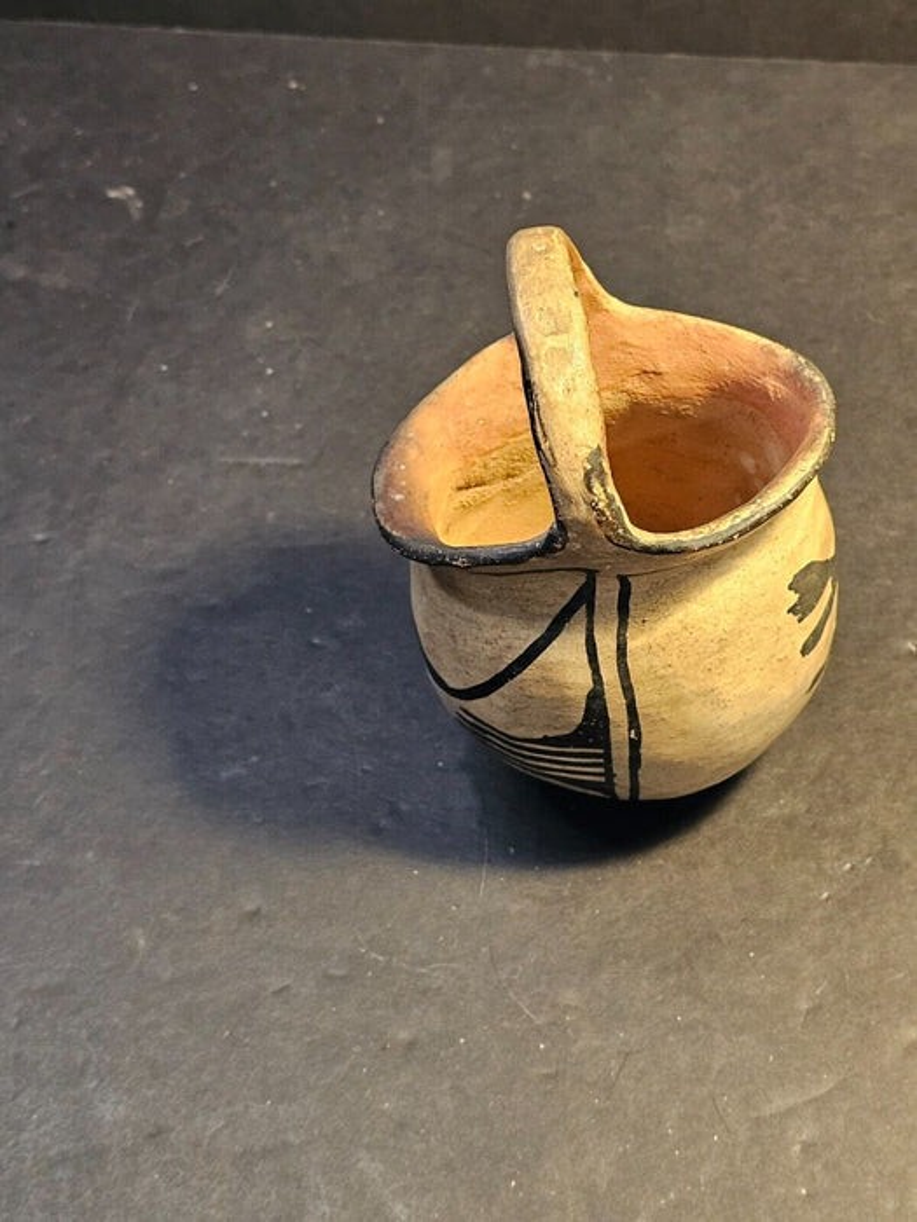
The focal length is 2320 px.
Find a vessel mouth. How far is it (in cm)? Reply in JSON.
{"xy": [626, 444], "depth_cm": 44.5}
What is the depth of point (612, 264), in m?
0.558
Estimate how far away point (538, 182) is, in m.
0.587
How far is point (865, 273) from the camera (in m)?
0.546
